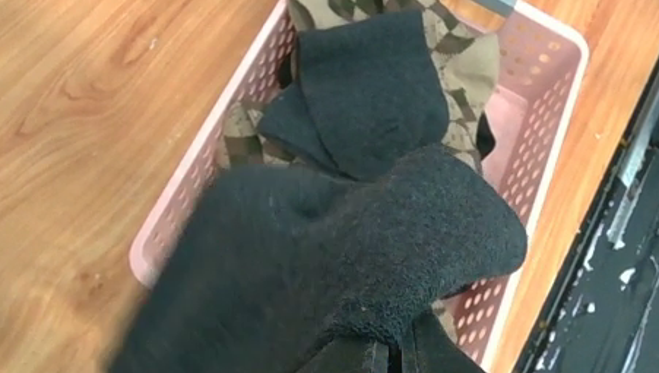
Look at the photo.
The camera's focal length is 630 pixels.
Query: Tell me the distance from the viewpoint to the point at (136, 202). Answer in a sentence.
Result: In camera coordinates, the point at (136, 202) has a depth of 444 mm.
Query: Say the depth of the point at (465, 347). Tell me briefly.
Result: The camera depth at the point at (465, 347) is 383 mm.
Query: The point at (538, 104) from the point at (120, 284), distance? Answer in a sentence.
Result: The estimated distance from the point at (120, 284) to the point at (538, 104) is 335 mm.
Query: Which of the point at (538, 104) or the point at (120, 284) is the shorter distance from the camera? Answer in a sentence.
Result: Looking at the point at (538, 104) and the point at (120, 284), what sits nearer the lens is the point at (120, 284).
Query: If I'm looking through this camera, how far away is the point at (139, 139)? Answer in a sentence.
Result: The distance between the camera and the point at (139, 139) comes out to 461 mm.
